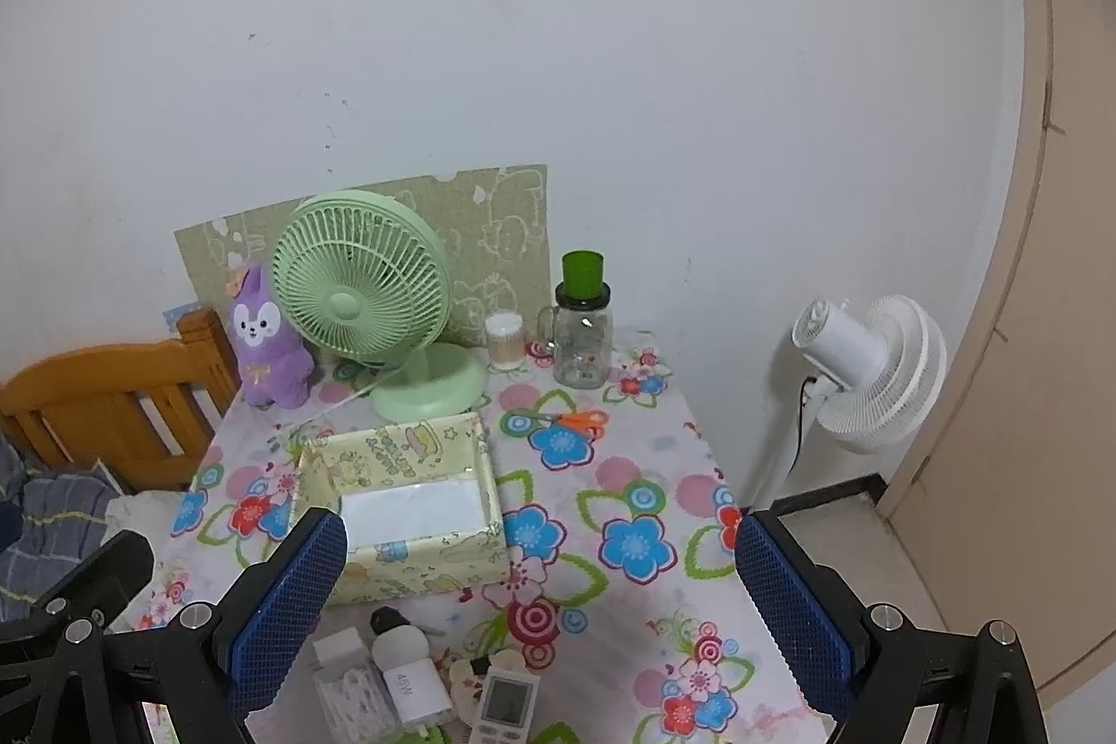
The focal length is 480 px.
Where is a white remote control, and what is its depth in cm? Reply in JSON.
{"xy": [496, 742], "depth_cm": 29.5}
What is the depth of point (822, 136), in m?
0.608
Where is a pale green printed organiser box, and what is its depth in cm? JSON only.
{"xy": [415, 496], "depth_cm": 52.1}
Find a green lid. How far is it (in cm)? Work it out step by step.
Pixel: (583, 264)
Edge pixels: (582, 250), (582, 300)
Apparent span = 300 - 250 = 50 px
Real span ≈ 6.5 cm
Depth = focal length · real span / apparent span = 480 · 6.5 / 50 = 62.4 cm
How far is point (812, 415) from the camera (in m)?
0.753
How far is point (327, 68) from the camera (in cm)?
49.0
